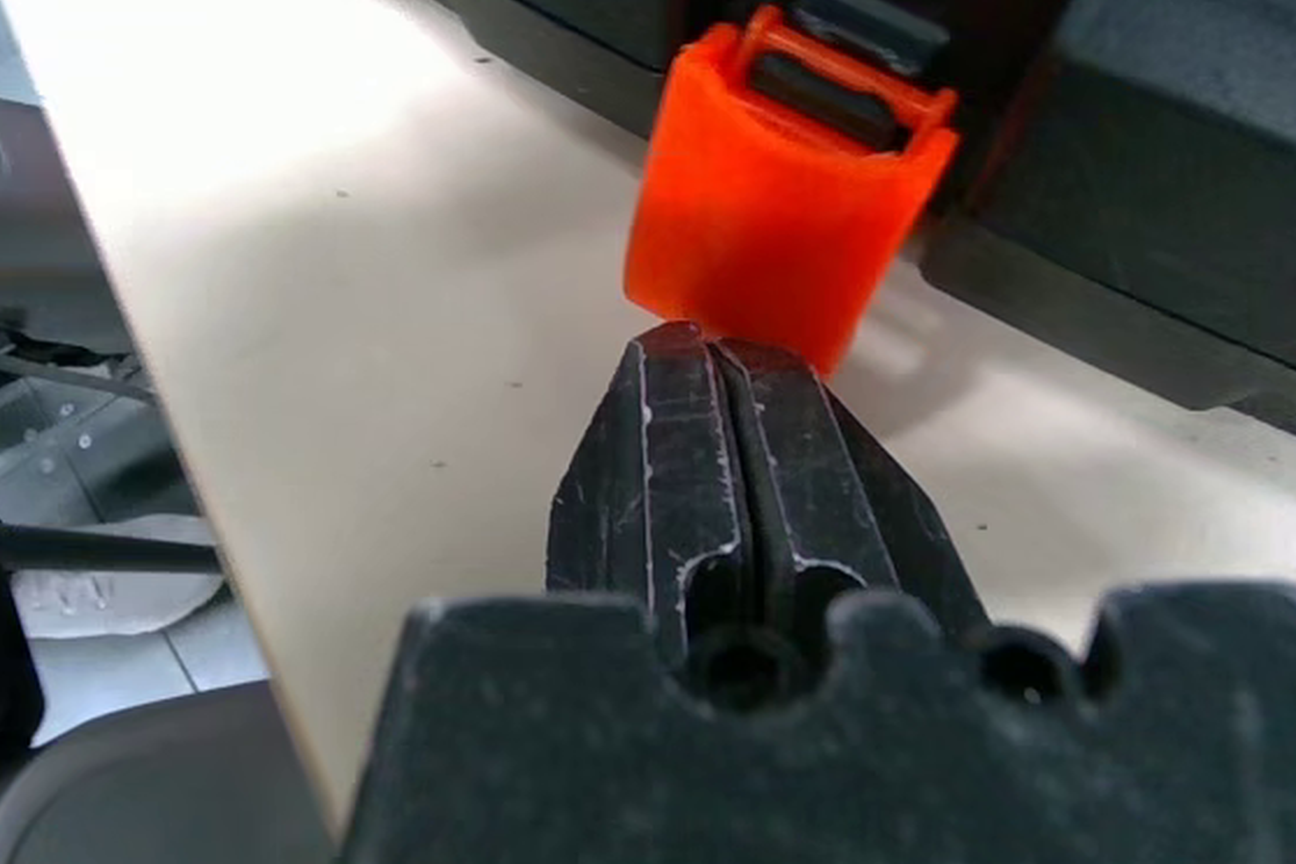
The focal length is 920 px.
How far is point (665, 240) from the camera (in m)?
0.112
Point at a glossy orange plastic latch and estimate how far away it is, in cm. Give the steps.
Position in the image: (774, 221)
Opposite edges: (655, 132), (898, 247)
Span in pixels = √((898 - 655)² + (247 - 132)²) = 269 px
True span ≈ 2.8 cm
Distance = focal length × true span / span in pixels = 920 × 2.8 / 269 = 9.6 cm
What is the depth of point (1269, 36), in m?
0.068
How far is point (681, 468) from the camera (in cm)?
7.3
